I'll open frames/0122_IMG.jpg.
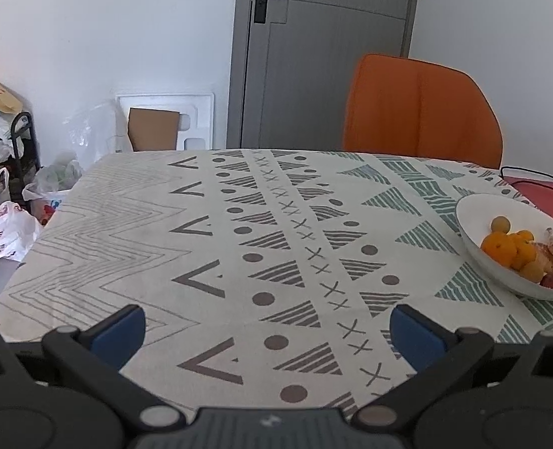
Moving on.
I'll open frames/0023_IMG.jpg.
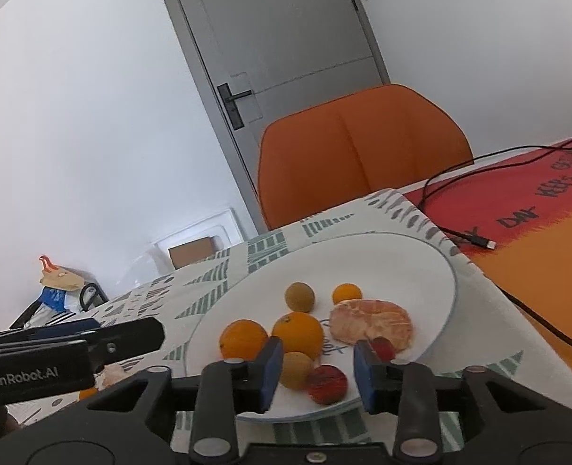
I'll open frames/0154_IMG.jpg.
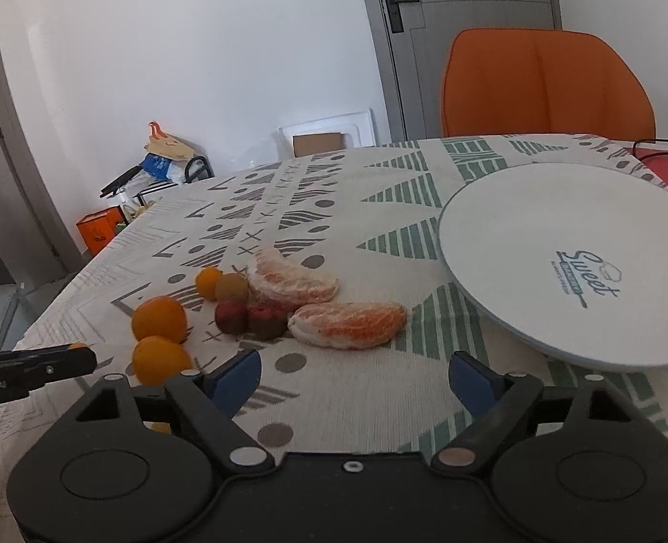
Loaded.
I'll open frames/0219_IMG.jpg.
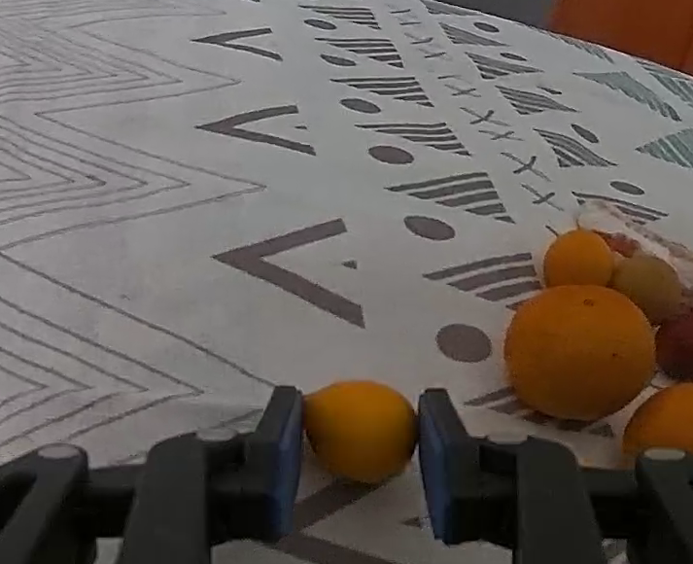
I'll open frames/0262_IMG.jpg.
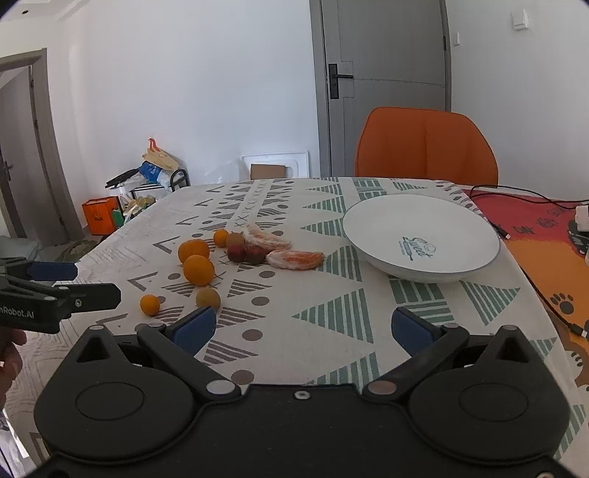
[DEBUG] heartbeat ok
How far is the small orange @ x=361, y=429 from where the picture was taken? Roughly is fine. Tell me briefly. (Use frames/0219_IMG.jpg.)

Estimated at 141 millimeters.

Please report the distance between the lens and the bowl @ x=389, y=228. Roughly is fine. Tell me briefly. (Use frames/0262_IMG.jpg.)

377 millimeters or so.

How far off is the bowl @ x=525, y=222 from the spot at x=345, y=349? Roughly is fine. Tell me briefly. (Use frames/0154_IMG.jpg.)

Roughly 158 millimeters in a straight line.

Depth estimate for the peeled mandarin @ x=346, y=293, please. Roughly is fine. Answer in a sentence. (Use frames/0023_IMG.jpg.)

It's roughly 272 millimeters from the lens.

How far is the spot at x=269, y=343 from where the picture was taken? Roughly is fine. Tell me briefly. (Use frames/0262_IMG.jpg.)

Around 231 millimeters.

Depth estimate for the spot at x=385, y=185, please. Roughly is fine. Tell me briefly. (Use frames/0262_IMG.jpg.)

About 549 millimeters from the camera.

